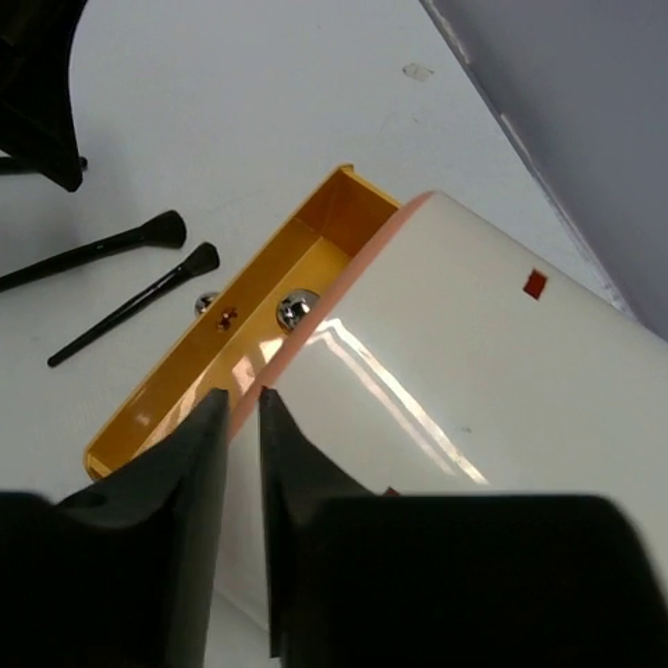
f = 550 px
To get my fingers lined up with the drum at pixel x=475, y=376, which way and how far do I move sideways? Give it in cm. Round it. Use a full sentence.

The horizontal offset in the image from the tool tip to the drum at pixel x=475, y=376 is 8 centimeters right.

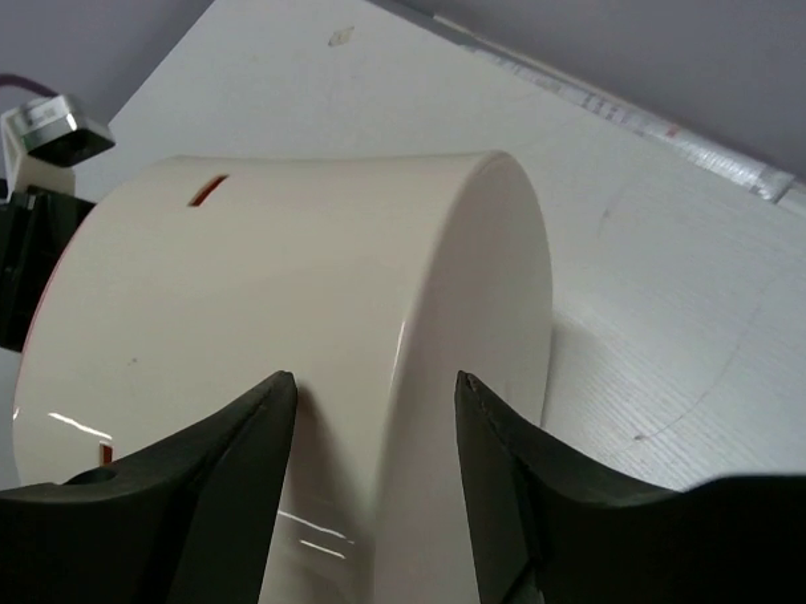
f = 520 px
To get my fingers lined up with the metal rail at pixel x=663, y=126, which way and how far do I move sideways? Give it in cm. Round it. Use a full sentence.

The horizontal offset in the image from the tool tip to the metal rail at pixel x=663, y=126 is 21 centimeters right.

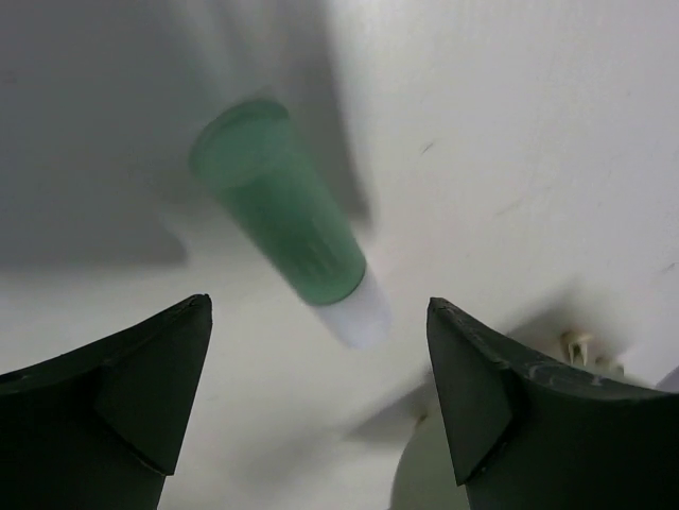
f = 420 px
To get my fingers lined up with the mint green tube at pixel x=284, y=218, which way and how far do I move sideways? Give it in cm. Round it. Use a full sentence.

The horizontal offset in the image from the tool tip to the mint green tube at pixel x=284, y=218 is 1 centimeter left.

